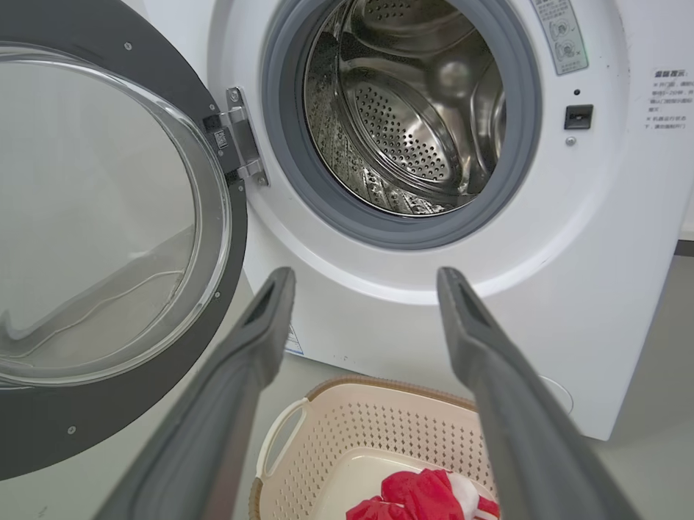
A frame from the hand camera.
Operator: What's the distance from my viewpoint to the spot at [625, 38]?
[A] 27 centimetres [B] 122 centimetres [C] 57 centimetres [D] 260 centimetres
Robot: A
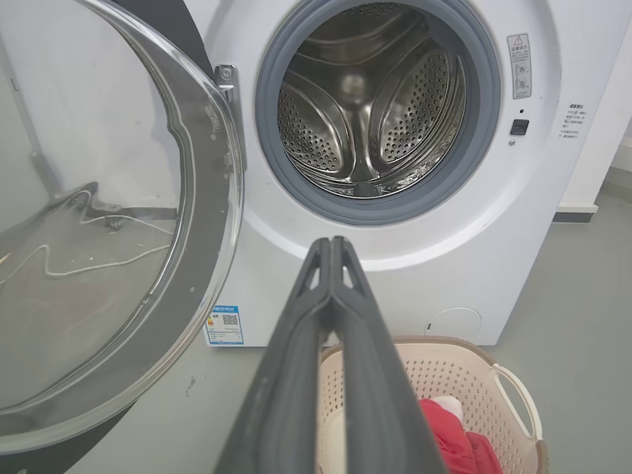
Operator: What's the distance from my viewpoint to the spot at [612, 202]?
[A] 895 centimetres [B] 128 centimetres [C] 245 centimetres [D] 469 centimetres
Robot: B
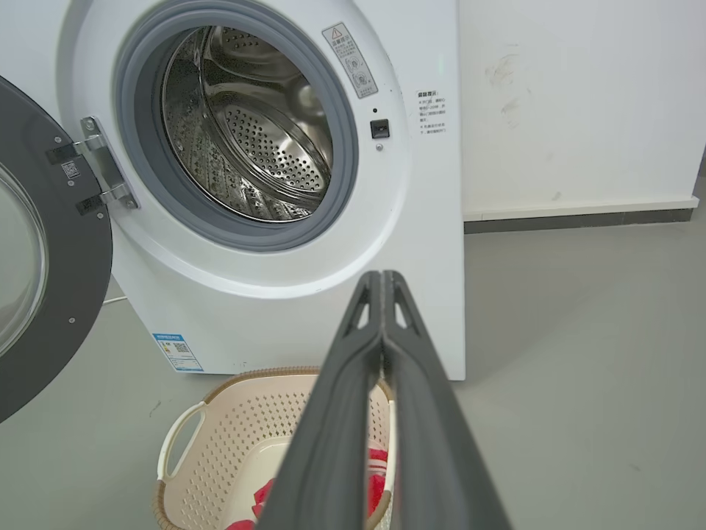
Operator: What's the distance from my viewpoint to the spot at [656, 428]?
[A] 28 centimetres [B] 54 centimetres
Robot: B
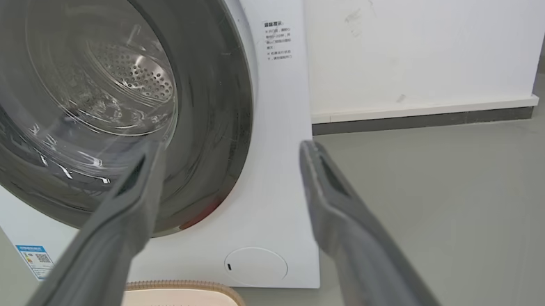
Operator: What's the distance from my viewpoint to the spot at [269, 195]?
[A] 265 centimetres [B] 121 centimetres [C] 584 centimetres [D] 55 centimetres
Robot: D
